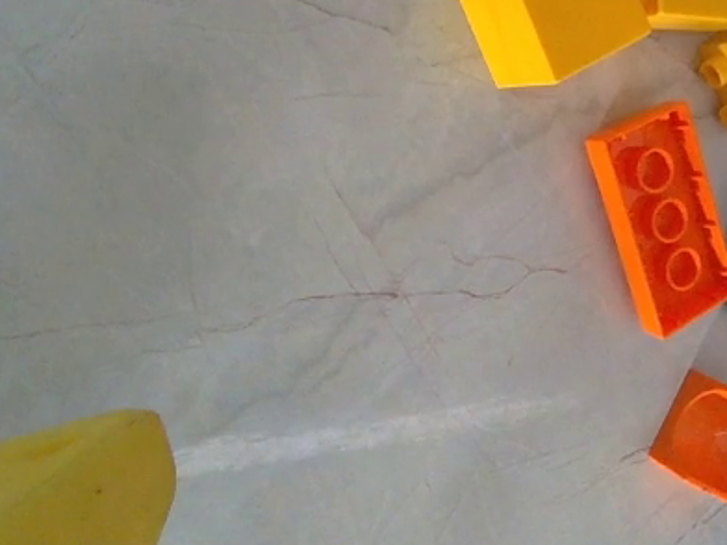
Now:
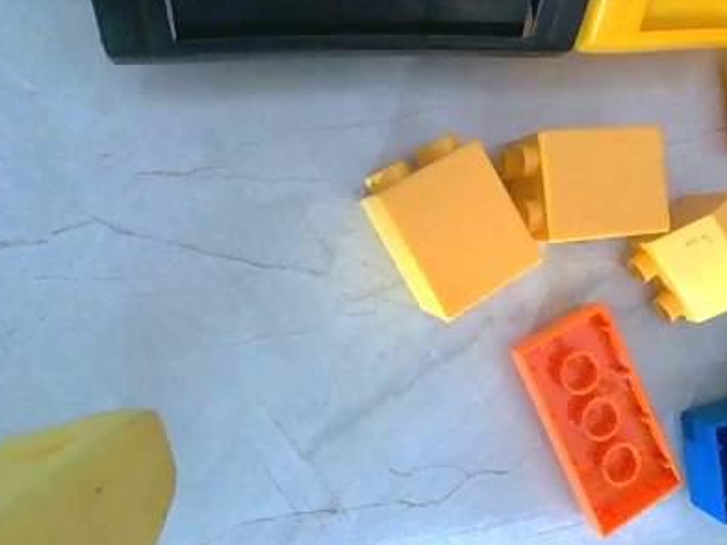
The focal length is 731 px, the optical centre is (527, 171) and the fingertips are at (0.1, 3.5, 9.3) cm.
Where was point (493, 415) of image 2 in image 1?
[558, 210]
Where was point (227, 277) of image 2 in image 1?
[290, 20]
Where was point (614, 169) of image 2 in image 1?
out of view
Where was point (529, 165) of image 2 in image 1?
out of view
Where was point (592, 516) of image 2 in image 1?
[654, 317]
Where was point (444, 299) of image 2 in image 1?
[552, 59]
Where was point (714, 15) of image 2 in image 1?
out of view
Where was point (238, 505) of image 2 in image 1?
[294, 279]
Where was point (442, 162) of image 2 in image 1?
out of view
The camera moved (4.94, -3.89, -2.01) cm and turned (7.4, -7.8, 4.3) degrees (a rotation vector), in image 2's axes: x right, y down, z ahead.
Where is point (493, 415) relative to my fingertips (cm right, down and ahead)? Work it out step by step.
In image 1: (558, 210)
Lens distortion: small
Corrected for the turn = (558, 210) rotated by (-7.4, 7.8, -4.3) degrees = (667, 301)
Parallax in x = 667 - 493 = 174 px
Pixels from centre = 667 - 527 = 140 px
Depth = (focal length * move right - pixels from centre * move ahead) / parallax = (731 * 4.94 - 140 * (-2.01)) / 174 = (3611.14 - (-281.4)) / 174 = 3892.54 / 174 = 22.4 cm
Right of the camera = (x - centre x) * depth / focal length = (493 - 527) * 22.4 / 731 = -1.0 cm
Down from the camera = (y - centre y) * depth / focal length = (415 - 171) * 22.4 / 731 = 7.5 cm
Offset = (right, down, depth) - fingertips = (-1.0, 7.5, 22.4) - (0.1, 3.5, 9.3) = (-1.1, 4.0, 13.1) cm
If I closed now, would that point be between the fingertips? no
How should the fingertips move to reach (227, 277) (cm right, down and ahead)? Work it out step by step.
In image 1: (290, 20)
Lens distortion: small
Corrected for the turn = (290, 20) rotated by (-7.4, 7.8, -4.3) degrees = (392, 133)
Parallax in x = 392 - 227 = 165 px
Pixels from centre = 392 - 527 = -135 px
Depth = (focal length * move right - pixels from centre * move ahead) / parallax = (731 * 4.94 - (-135) * (-2.01)) / 165 = (3611.14 - 271.35) / 165 = 3339.79 / 165 = 20.2 cm
Right of the camera = (x - centre x) * depth / focal length = (227 - 527) * 20.2 / 731 = -8.3 cm
Down from the camera = (y - centre y) * depth / focal length = (277 - 171) * 20.2 / 731 = 2.9 cm
Offset = (right, down, depth) - fingertips = (-8.3, 2.9, 20.2) - (0.1, 3.5, 9.3) = (-8.4, -0.6, 10.9) cm
If I closed now, would that point be between the fingertips? no
